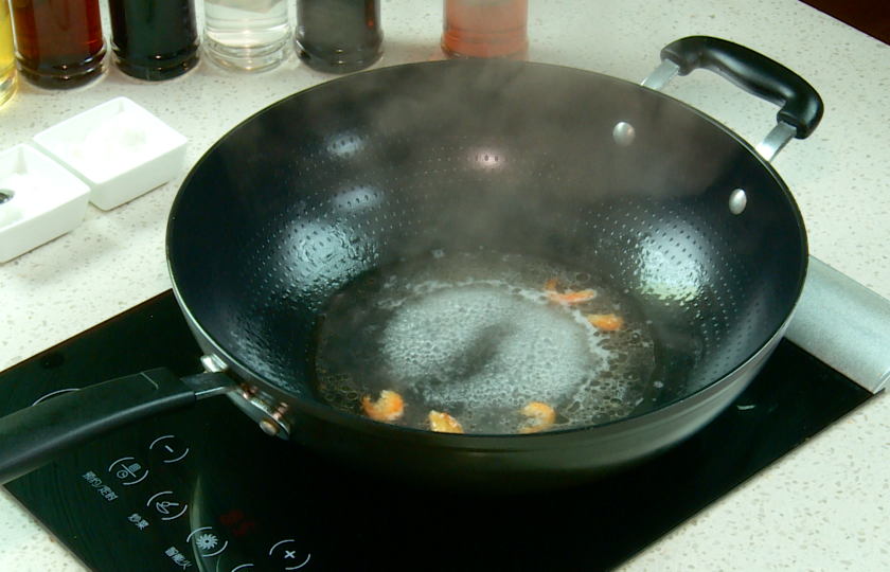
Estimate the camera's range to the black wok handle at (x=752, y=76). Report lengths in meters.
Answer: 0.833
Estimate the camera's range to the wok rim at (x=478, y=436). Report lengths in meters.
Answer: 0.615
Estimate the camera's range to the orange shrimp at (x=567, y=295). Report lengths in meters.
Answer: 0.818
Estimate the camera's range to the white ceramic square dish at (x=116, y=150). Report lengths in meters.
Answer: 0.851
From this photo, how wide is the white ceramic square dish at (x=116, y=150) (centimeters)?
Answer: 8.8
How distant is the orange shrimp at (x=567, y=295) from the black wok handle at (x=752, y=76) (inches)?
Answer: 6.5
